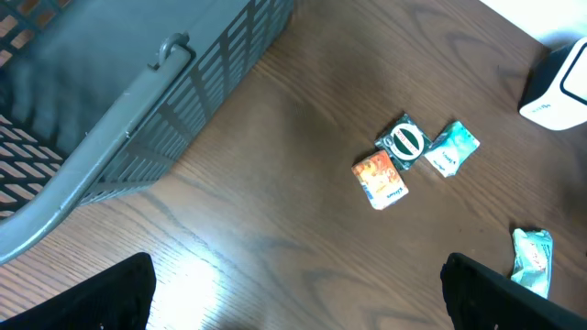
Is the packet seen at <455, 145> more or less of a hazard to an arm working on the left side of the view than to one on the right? less
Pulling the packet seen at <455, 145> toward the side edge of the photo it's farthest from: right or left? left
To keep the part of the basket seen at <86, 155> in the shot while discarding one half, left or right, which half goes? right
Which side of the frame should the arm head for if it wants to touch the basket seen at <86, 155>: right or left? left
